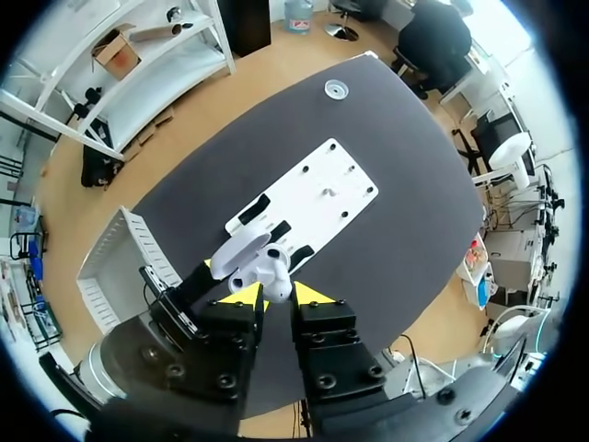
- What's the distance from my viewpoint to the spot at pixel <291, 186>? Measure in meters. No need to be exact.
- approximately 0.38 m
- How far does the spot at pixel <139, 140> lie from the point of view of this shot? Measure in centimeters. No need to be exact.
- approximately 112 cm
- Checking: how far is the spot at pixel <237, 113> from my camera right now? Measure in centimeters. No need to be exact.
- approximately 117 cm
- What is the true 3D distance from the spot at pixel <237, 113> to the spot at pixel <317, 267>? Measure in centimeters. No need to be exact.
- approximately 119 cm
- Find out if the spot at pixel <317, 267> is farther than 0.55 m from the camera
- no
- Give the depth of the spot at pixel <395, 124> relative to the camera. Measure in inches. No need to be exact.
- approximately 16 in
